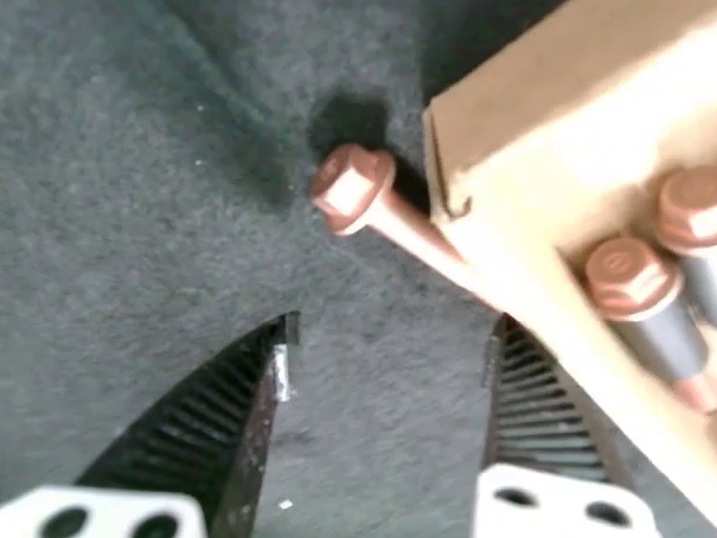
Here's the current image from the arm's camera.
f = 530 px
Input: I'd like the distance from the camera to the spot at pixel (57, 339). Tell me briefly.
Output: It's roughly 0.175 m from the lens.
Input: Tell me the distance from the camera to the spot at pixel (382, 141). Tell me briefly.
Output: Roughly 0.127 m.
Input: Give me the range from the camera to the spot at pixel (78, 149). Tell me briefly.
Output: 0.134 m.
Input: Between the spot at pixel (184, 468) and the spot at pixel (196, 10), what's closest to the camera? Tell me briefly.
Output: The spot at pixel (184, 468).
